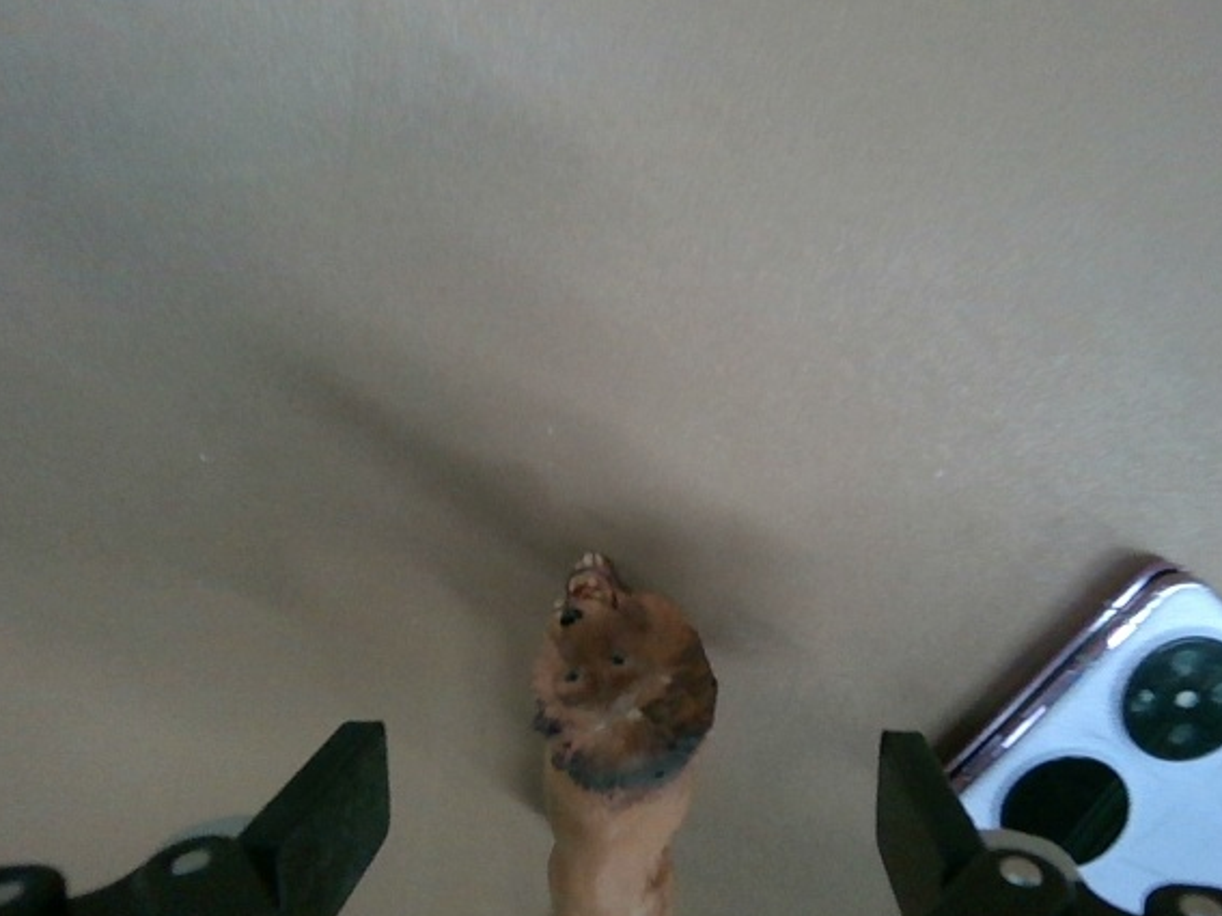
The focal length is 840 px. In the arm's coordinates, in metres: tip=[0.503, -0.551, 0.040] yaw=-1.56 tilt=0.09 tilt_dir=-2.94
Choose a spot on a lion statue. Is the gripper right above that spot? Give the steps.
Lion statue: pixel (619, 770)
Going straight down, the gripper lands at: (635, 784)
Gap right in the picture: about -0.003 m
Gap up in the picture: about 0.009 m
Picture right, in the arm's axes = (cos(yaw), sin(yaw)) = (cos(-1.56), sin(-1.56)) = (0.011, -1.000)
Picture up, in the arm's axes = (-sin(yaw), cos(yaw)) = (1.000, 0.011)
Move = gap right * picture right + gap up * picture up = -0.003 * (0.011, -1.000) + 0.009 * (1.000, 0.011) = (0.009, 0.003) m
Goal = tip + move = (0.503, -0.551) + (0.009, 0.003) = (0.512, -0.548) m
Length of the move = sqrt(0.009^2 + 0.003^2) = 0.009 m
Lined up (within 0.02 m)? 0.009 < 0.02, so yes
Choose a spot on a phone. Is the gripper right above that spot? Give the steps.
Phone: pixel (1167, 729)
Going straight down, the gripper lands at: (635, 784)
Gap right in the picture: about 0.122 m
Gap up in the picture: about -0.007 m (measured in the arm's xy plane; from this camera angle, the point appears above the landing spot)
Picture right, in the arm's axes = (cos(yaw), sin(yaw)) = (cos(-1.56), sin(-1.56)) = (0.011, -1.000)
Picture up, in the arm's axes = (-sin(yaw), cos(yaw)) = (1.000, 0.011)
Move = gap right * picture right + gap up * picture up = 0.122 * (0.011, -1.000) + (-0.007) * (1.000, 0.011) = (-0.006, -0.122) m
Goal = tip + move = (0.503, -0.551) + (-0.006, -0.122) = (0.497, -0.673) m
Length of the move = sqrt((-0.006)^2 + (-0.122)^2) = 0.122 m
Lined up (within 0.02 m)? 0.122 >= 0.02, so no
